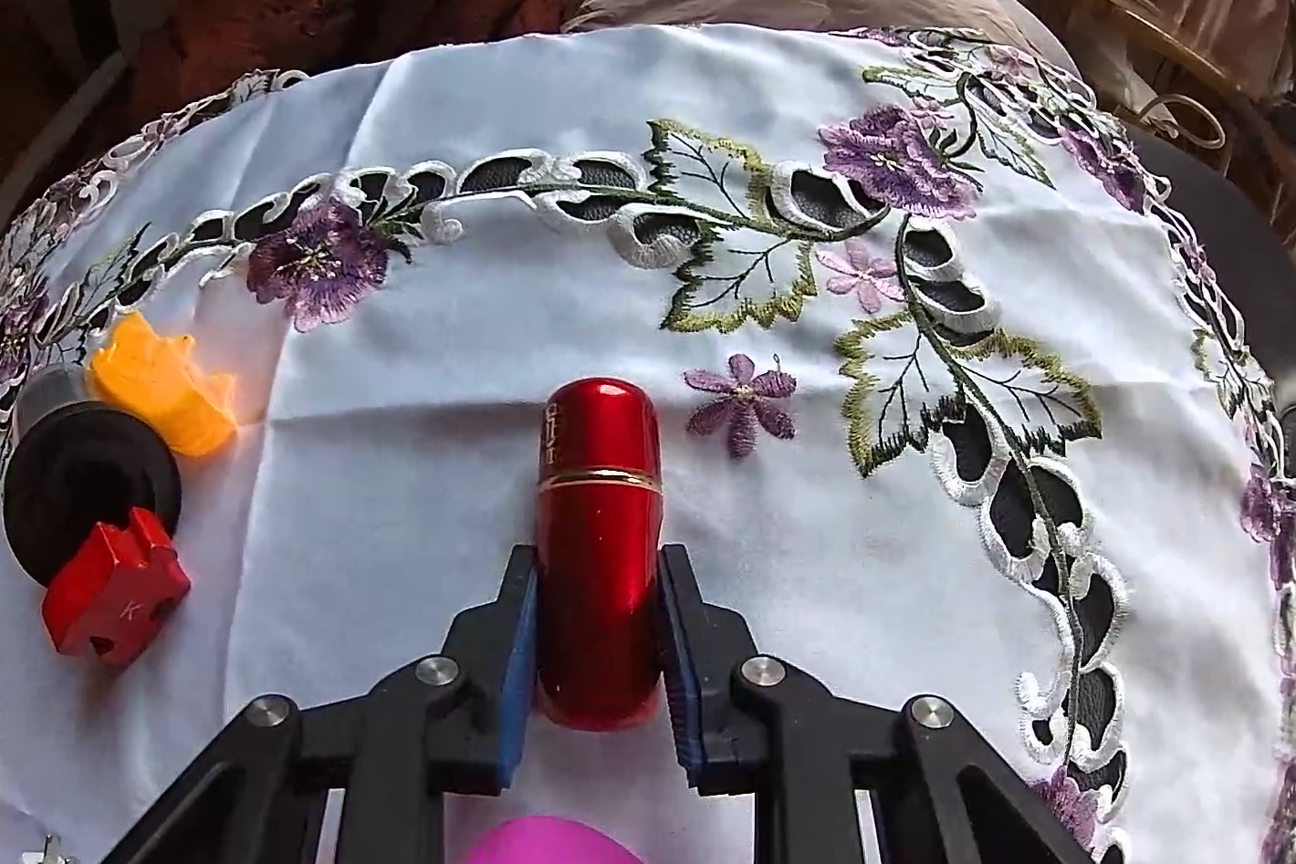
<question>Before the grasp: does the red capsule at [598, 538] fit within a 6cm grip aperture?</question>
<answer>Yes</answer>
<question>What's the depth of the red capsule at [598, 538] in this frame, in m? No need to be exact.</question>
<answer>0.10m</answer>
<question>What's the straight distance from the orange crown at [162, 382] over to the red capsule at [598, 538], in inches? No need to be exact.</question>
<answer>5in</answer>
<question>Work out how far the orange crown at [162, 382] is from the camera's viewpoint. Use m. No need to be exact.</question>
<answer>0.12m</answer>
